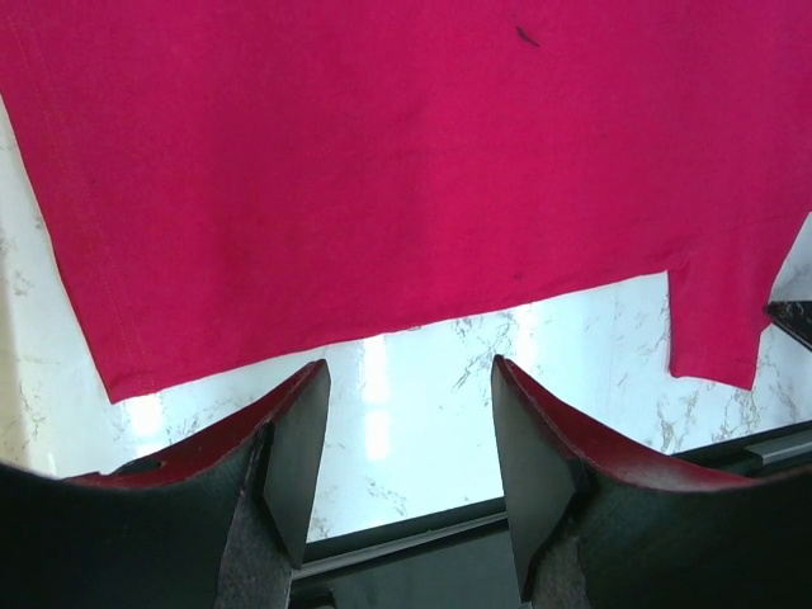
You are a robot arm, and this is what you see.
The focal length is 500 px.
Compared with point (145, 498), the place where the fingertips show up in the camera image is higher.
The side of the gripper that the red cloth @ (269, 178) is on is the left.
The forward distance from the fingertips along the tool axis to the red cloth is 14.6 cm.
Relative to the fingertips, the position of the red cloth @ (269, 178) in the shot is higher.
